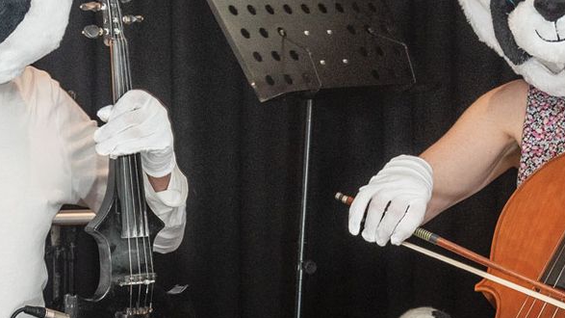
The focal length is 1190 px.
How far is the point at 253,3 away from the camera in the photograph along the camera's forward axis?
92.2 inches

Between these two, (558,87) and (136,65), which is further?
(136,65)

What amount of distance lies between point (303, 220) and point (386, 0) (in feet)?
2.17

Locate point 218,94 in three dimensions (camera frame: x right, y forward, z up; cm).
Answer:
(-16, 286, 15)

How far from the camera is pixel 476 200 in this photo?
2880 millimetres

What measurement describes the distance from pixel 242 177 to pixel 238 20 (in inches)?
26.7

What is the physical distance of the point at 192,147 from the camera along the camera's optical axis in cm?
286

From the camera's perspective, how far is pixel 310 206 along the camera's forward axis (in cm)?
291

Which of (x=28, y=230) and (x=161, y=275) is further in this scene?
(x=161, y=275)

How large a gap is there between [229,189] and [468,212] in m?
0.58

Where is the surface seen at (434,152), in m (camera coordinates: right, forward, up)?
(0.29, 2.28, 0.01)

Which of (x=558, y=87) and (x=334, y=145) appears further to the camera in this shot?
(x=334, y=145)

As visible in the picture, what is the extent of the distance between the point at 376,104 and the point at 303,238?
1.77ft

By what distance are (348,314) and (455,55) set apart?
68cm

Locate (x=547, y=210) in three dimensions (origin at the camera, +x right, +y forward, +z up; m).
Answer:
(0.43, 1.93, -0.08)

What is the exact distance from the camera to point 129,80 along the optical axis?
6.53 ft

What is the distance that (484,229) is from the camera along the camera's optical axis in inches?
113

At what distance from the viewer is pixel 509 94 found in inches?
89.2

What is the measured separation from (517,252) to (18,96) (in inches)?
35.7

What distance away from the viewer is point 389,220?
2026 mm

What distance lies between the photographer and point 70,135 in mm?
2149
